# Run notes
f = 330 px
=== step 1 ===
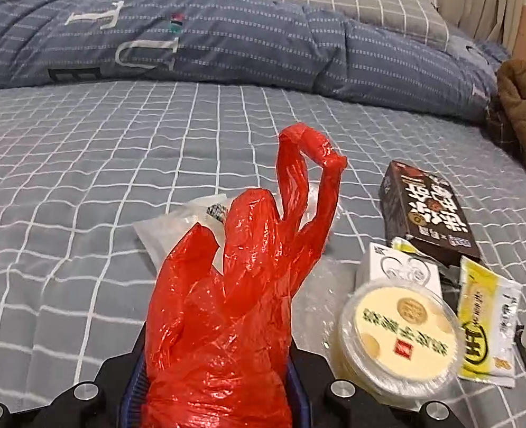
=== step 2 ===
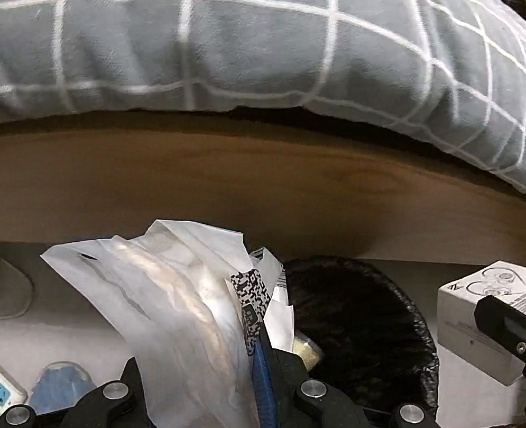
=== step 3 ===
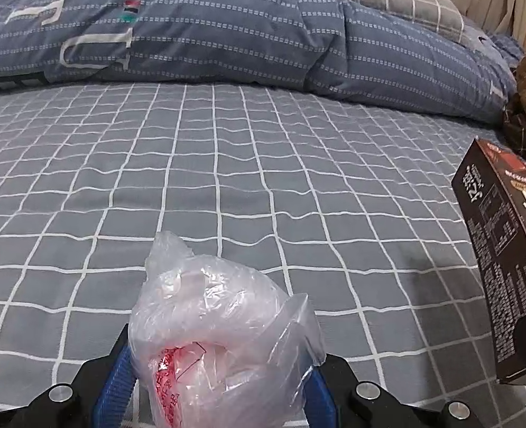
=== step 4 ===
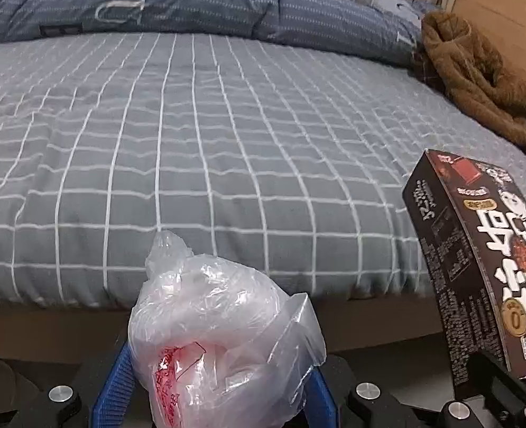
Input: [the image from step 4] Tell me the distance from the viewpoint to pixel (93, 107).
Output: approx. 39.9 cm
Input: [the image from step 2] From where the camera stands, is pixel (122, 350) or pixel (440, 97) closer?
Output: pixel (440, 97)
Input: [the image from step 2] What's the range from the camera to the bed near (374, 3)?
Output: approx. 10.2 cm
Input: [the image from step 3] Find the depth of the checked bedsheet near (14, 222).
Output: approx. 23.1 cm
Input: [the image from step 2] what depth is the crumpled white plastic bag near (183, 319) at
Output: approx. 8.5 cm
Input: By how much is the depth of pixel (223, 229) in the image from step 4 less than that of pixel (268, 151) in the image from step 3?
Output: 10.9 cm
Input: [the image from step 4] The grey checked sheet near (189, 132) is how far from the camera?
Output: approx. 39.4 cm
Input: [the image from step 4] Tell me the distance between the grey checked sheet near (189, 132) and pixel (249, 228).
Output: approx. 17.3 cm
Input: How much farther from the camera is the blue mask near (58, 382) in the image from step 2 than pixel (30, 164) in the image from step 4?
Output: 7.5 cm
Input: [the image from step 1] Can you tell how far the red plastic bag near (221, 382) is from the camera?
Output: approx. 6.9 cm
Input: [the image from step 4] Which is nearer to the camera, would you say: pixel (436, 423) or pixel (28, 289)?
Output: pixel (436, 423)
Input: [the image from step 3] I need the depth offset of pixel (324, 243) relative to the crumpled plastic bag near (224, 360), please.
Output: approx. 19.0 cm
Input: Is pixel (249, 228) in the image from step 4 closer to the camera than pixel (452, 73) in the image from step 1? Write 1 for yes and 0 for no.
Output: 1
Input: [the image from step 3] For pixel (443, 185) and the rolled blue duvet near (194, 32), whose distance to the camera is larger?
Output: the rolled blue duvet near (194, 32)
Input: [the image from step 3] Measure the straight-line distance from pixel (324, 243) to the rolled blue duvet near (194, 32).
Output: approx. 44.1 cm
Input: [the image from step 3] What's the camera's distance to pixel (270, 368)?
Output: approx. 7.8 cm
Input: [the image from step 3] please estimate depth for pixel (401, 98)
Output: approx. 62.8 cm
